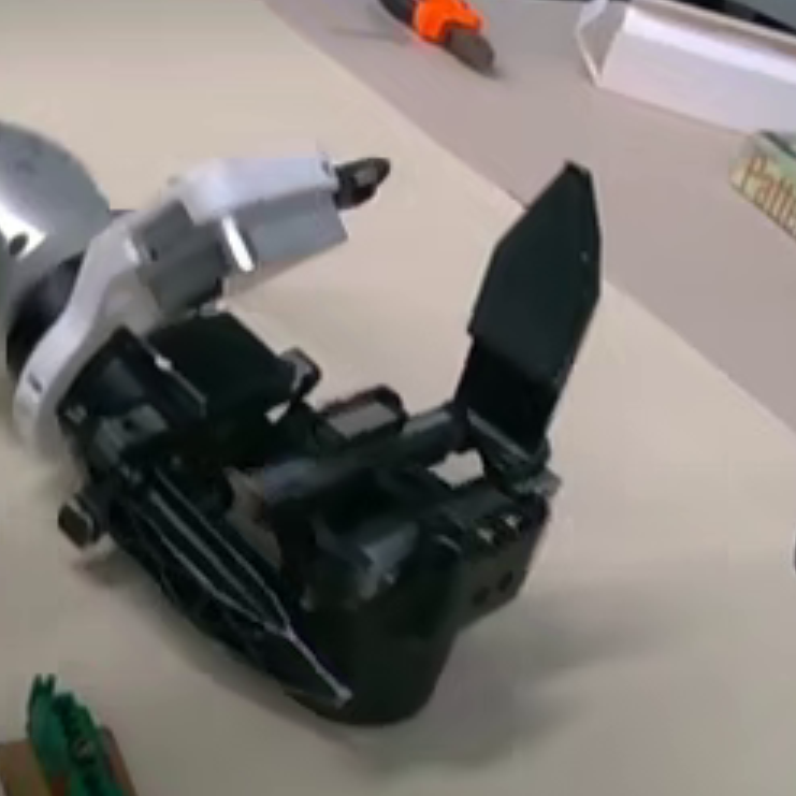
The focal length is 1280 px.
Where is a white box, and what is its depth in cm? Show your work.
Position in the image: (736, 75)
Edges: (709, 120), (739, 21)
Apparent span = √((739 - 709)² + (120 - 21)²) = 103 px
Actual span ≈ 6.9 cm
Distance from the camera = focal length · actual span / apparent span = 1280 · 6.9 / 103 = 85.7 cm
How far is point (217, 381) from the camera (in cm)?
30.8
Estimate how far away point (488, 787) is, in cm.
29.7
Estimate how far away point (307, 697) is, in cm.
30.1
